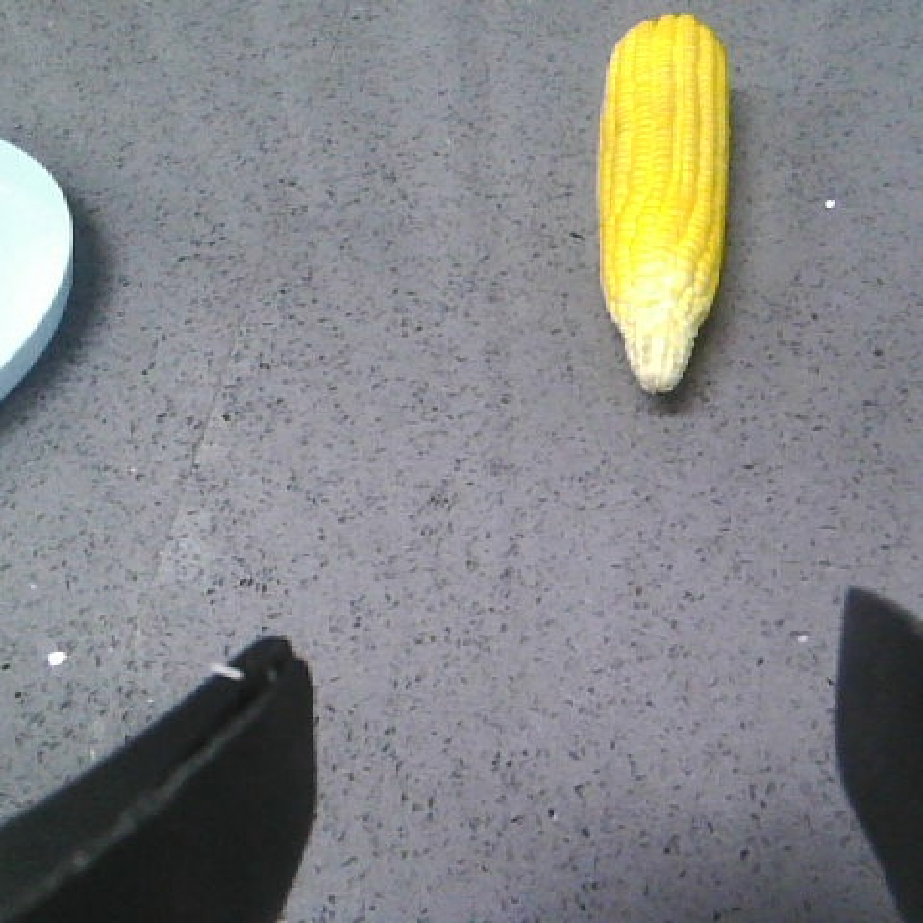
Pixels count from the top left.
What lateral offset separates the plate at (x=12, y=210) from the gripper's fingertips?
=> left: 22.1 cm
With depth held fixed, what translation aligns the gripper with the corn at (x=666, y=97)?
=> right: 3.4 cm / up: 6.6 cm
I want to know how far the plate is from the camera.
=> 37.4 cm
